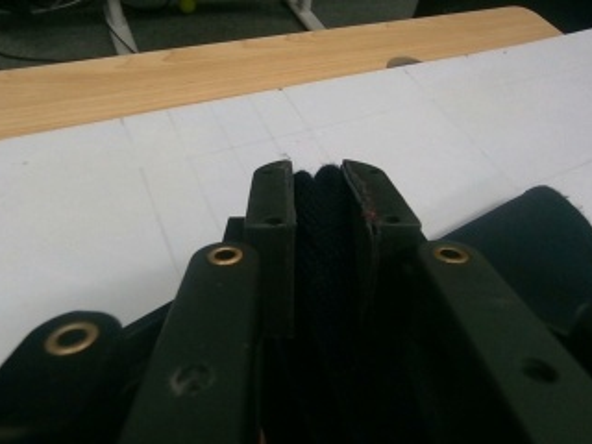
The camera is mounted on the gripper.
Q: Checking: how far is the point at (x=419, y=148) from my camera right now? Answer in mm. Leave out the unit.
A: 302
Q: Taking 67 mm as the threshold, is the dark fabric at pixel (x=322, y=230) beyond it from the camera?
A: Yes.
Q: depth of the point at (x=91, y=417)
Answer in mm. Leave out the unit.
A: 52
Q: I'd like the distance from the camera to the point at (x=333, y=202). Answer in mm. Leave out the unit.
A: 108
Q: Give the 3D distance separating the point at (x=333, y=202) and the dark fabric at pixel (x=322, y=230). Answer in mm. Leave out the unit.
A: 10
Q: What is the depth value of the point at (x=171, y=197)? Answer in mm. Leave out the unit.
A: 242
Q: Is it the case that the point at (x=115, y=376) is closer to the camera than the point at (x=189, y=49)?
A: Yes.
